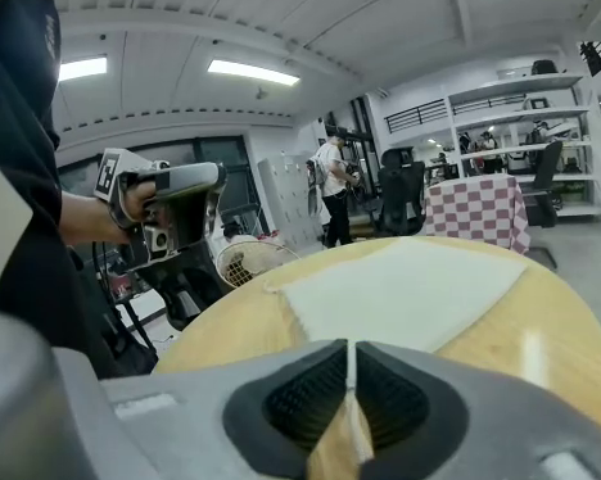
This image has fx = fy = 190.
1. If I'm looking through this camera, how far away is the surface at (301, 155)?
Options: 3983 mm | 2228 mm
3983 mm
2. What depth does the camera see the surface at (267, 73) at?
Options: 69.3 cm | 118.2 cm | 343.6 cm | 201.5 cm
201.5 cm
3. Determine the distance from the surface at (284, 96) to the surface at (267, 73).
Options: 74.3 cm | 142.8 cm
142.8 cm
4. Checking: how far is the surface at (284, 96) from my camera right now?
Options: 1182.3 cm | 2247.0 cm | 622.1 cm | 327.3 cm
327.3 cm
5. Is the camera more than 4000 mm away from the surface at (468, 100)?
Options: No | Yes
No
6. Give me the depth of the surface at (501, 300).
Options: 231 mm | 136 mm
136 mm
